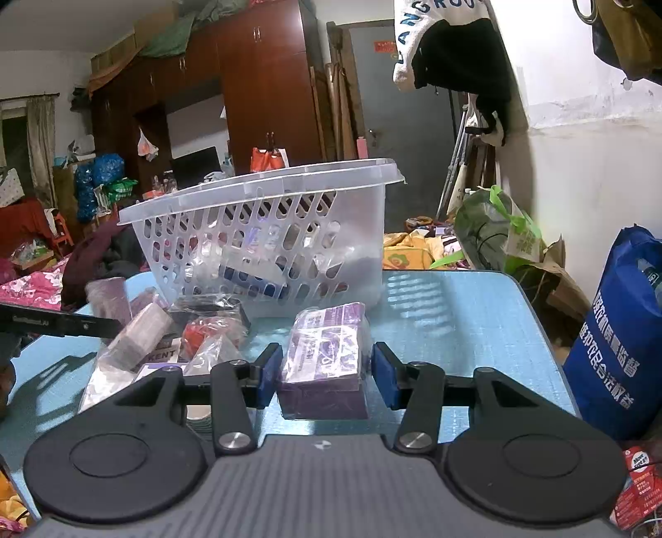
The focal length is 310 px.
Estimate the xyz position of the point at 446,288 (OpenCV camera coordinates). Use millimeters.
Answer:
(119, 9, 298)

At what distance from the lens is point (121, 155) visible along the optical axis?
8.565 ft

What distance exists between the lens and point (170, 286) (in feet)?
0.988

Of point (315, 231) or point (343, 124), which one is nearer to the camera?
point (315, 231)

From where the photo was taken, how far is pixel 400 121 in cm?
228.0

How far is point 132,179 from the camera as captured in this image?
8.893 ft

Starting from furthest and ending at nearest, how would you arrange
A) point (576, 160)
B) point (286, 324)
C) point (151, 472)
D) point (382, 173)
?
point (576, 160), point (286, 324), point (382, 173), point (151, 472)

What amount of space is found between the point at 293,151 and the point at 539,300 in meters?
2.101

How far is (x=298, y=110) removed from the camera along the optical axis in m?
2.122

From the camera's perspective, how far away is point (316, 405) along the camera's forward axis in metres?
0.119

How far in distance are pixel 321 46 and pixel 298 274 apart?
2.892m

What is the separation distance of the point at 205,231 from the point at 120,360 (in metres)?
0.133

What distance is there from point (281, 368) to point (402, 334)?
0.139 metres

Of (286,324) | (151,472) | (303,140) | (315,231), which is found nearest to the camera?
(151,472)

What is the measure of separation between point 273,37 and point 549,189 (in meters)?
2.290

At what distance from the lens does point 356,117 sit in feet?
7.913

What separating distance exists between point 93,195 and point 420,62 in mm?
3222

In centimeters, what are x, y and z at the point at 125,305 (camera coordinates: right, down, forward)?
(-19.8, 2.5, 25.4)

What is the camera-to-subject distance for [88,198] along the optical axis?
2.450m

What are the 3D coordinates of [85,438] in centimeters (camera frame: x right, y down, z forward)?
(-5.1, 3.4, 4.4)

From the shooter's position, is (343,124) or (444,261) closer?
(444,261)

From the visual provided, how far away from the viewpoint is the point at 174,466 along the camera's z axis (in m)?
0.044

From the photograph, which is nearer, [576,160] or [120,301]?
[120,301]
